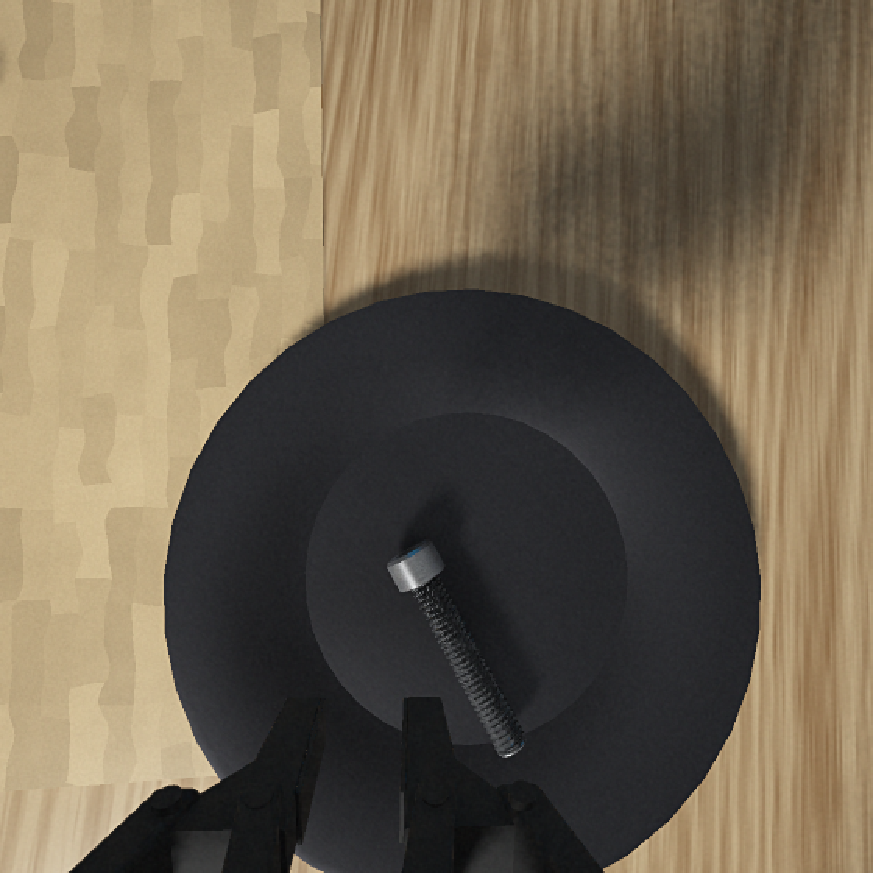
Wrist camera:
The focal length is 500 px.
Question: From the fingertips, how far forward (along the gripper axis) is the plate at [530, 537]?
Answer: It's 8.2 centimetres.

Question: I'm aiming for the surface at [28, 579]: left or right from here?
Answer: Hmm, left.

Question: Give the two-axis move, ignoring depth, that centers the gripper on the plate.
Answer: Move the gripper 5.6 centimetres to the right and 0.9 centimetres up.

Question: how far is the bolt in front of gripper along the direction its pointing
Answer: Around 5.8 centimetres to go.

Question: left or right to line up w/ the bolt?
Answer: The answer is right.

Question: Determine whether the surface at [237, 35] is positioned to the right of the gripper in the frame. (yes/no)
Answer: No

Question: Is the surface at [289, 388] further left than the gripper is? (yes/no)
Answer: Yes

Question: How far away along the pointing direction is the surface at [28, 579] from the gripper fingertips?
Answer: Approx. 7.8 centimetres.

